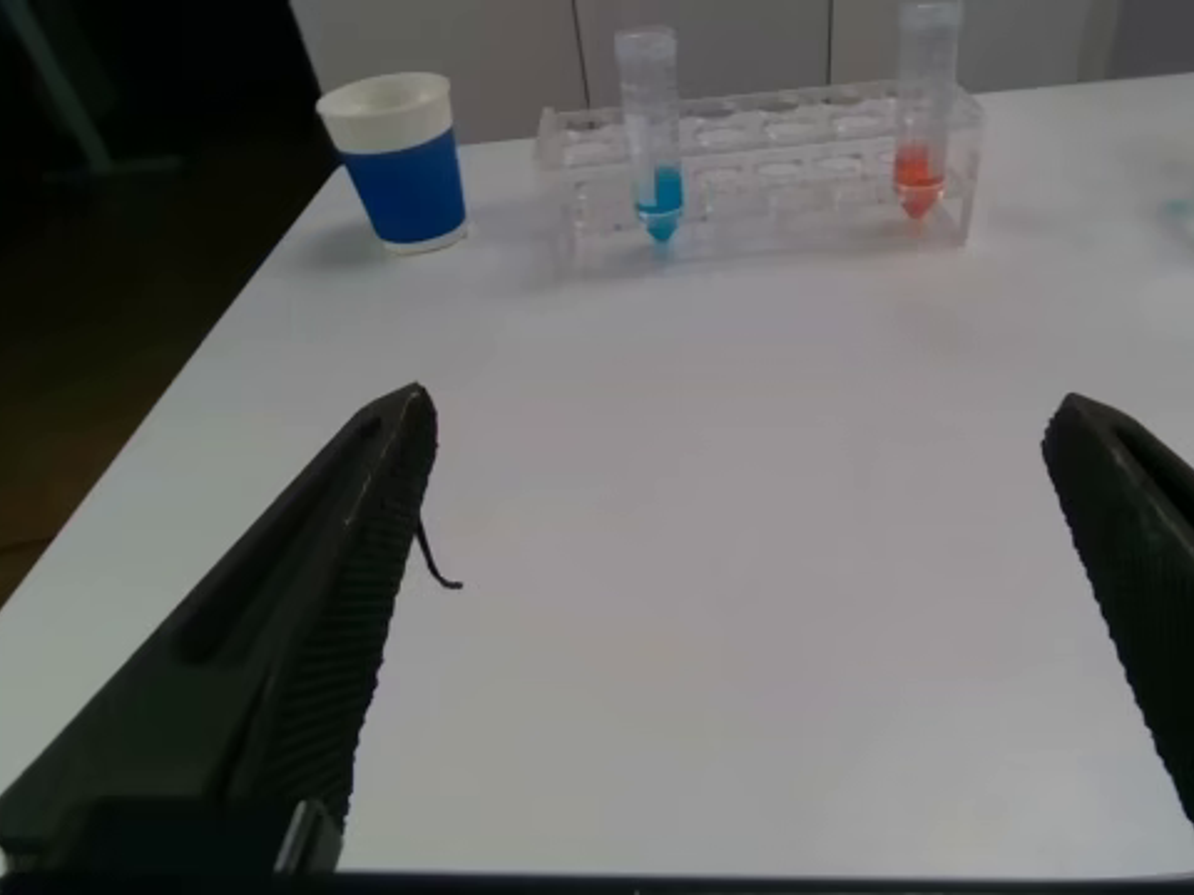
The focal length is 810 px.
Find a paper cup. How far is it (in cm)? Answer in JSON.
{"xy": [416, 212], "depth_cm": 48.8}
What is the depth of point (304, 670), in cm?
7.6
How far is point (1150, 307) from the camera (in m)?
0.40
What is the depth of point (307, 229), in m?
0.55
